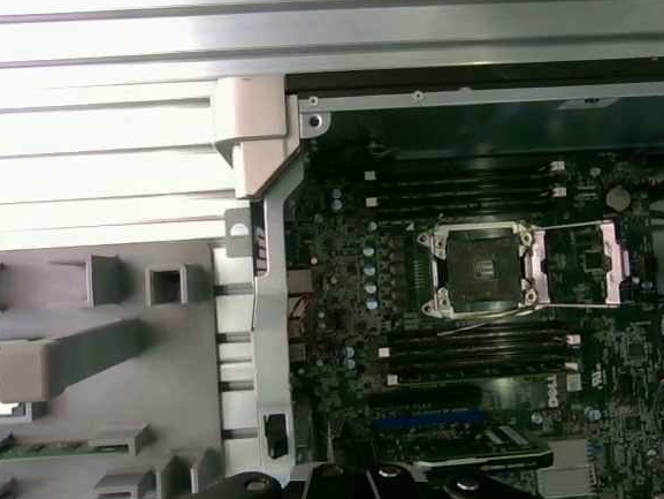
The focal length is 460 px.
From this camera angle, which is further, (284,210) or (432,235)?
(432,235)

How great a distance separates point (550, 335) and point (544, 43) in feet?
0.824

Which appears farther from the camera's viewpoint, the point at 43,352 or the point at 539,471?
the point at 539,471

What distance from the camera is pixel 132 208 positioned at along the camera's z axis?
37.9 cm

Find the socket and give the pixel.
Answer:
(483, 271)

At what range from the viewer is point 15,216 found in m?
0.375

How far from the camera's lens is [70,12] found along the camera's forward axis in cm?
38.6

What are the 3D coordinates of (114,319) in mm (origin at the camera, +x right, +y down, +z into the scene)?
(-178, 57, 368)

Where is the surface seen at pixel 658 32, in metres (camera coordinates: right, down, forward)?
(0.286, -0.190, 0.404)

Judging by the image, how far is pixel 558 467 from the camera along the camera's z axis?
1.171 feet

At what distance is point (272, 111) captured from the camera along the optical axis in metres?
0.214

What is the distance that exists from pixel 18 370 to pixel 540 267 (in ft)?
1.152

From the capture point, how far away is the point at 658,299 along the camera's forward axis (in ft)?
1.190

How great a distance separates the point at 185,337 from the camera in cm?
37.1

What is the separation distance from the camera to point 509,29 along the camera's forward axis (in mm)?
400

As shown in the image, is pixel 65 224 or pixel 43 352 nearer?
pixel 43 352

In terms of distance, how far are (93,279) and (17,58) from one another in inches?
8.31

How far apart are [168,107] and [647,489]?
503mm
